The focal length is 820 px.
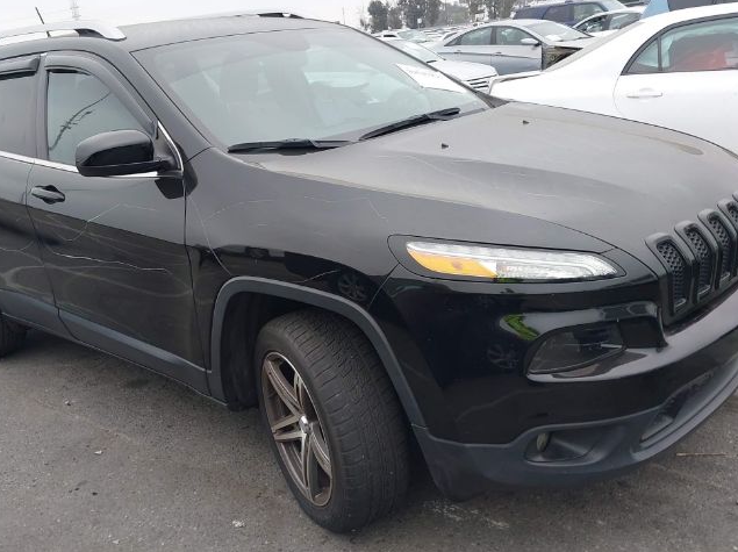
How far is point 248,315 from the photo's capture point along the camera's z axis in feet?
9.43

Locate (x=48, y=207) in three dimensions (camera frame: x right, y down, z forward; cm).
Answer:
(-138, -30, 348)

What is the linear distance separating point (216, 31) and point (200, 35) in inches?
4.1

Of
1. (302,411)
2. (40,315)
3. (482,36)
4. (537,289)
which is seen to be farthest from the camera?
(482,36)

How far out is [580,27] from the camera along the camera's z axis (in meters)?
19.5

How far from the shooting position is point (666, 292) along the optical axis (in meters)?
2.27

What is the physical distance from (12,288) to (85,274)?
90 cm

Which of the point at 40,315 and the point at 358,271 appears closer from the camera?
the point at 358,271

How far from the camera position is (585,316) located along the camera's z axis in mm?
2177

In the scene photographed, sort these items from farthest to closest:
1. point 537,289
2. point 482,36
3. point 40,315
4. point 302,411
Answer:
point 482,36
point 40,315
point 302,411
point 537,289

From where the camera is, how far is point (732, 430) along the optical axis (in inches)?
125

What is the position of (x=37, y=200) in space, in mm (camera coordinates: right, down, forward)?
(-1457, -332, 3552)

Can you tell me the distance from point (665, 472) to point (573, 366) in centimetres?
101

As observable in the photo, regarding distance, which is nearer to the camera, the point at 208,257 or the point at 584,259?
the point at 584,259

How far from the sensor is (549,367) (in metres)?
2.20

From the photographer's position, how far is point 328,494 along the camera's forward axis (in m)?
2.72

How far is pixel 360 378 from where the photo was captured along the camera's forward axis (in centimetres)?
248

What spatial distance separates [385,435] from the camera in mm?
2502

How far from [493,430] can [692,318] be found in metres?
0.67

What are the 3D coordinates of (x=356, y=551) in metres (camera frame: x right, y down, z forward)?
(-0.04, 0.92, 2.70)

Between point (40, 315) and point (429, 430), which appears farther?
point (40, 315)

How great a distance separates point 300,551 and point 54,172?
6.34 feet

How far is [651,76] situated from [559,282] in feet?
14.4
